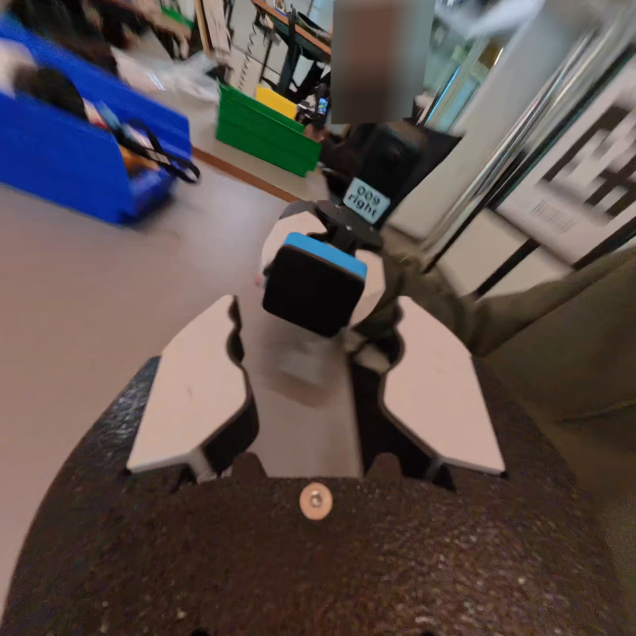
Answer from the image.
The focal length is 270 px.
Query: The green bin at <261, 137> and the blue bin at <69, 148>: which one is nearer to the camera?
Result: blue bin
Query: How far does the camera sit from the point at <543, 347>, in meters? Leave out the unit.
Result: 0.313
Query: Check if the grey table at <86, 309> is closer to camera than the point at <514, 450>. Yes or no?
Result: No
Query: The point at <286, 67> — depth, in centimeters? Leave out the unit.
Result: 220.7
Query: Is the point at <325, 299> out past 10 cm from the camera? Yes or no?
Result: Yes
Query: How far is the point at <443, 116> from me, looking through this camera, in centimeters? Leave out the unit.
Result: 397.0
